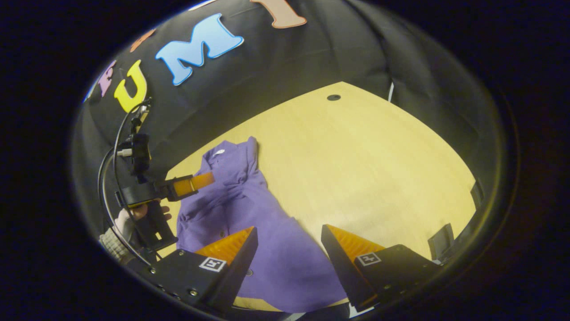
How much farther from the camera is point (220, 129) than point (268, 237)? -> 392 millimetres
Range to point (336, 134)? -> 357 millimetres
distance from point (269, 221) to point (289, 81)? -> 586 millimetres
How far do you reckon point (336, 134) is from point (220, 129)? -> 533 millimetres
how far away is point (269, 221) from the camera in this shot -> 262 millimetres
